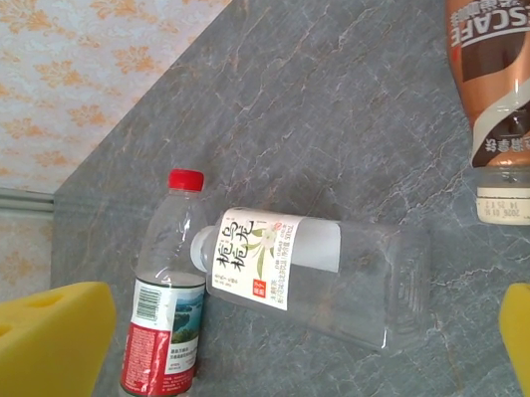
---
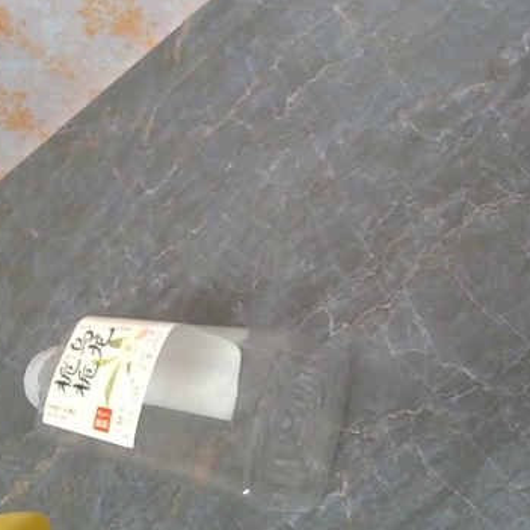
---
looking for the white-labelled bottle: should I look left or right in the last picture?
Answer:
left
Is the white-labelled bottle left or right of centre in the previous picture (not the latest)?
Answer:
right
